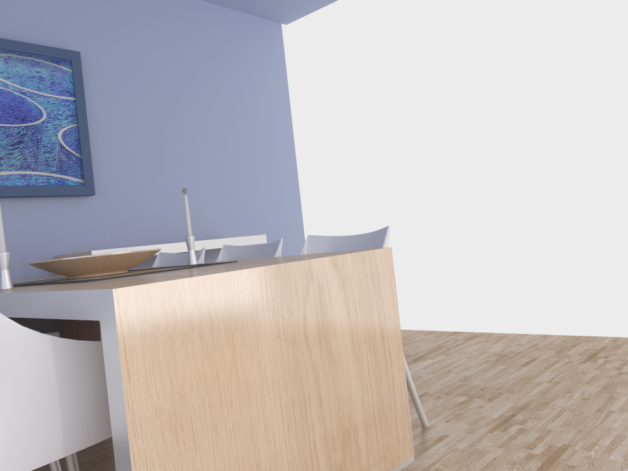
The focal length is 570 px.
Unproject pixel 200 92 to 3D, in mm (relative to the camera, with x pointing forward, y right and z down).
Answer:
(4287, -859, -1082)

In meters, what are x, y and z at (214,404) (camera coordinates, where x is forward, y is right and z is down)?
(1.32, -0.23, 0.39)

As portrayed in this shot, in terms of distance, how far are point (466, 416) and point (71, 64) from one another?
301 centimetres

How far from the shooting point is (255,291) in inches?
56.7

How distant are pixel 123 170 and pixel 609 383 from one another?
306 centimetres

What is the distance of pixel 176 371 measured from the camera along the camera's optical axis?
1251 millimetres

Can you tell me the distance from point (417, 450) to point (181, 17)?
11.6 feet

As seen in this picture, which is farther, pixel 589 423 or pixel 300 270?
pixel 589 423

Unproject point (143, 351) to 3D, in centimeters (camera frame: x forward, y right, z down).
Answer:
(120, -36, 25)

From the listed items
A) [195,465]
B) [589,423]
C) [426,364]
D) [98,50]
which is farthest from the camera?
[98,50]

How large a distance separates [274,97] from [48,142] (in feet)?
6.74

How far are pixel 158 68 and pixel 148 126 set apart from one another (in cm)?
44

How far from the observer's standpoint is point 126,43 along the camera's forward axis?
12.7ft

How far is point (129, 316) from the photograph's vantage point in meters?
1.18

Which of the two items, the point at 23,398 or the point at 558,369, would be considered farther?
the point at 558,369

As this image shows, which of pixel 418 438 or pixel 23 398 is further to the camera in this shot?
pixel 418 438

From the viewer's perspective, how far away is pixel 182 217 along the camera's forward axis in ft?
13.4

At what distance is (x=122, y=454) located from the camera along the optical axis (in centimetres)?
118

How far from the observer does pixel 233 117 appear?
4.51m

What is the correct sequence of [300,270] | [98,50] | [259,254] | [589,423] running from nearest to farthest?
[300,270] < [589,423] < [259,254] < [98,50]

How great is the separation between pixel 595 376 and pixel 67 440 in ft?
7.61

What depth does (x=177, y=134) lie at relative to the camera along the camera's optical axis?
4.10 metres

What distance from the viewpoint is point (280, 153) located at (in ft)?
16.0
